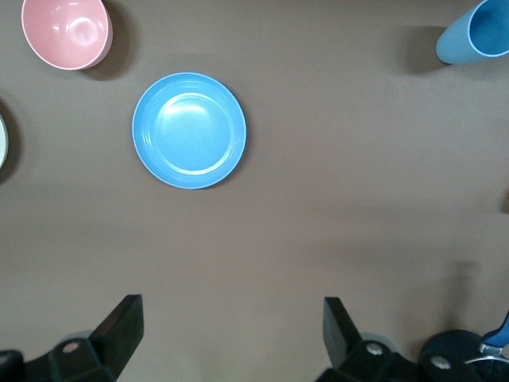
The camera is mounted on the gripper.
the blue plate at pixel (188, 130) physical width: 20.1cm
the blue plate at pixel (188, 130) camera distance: 54.9cm
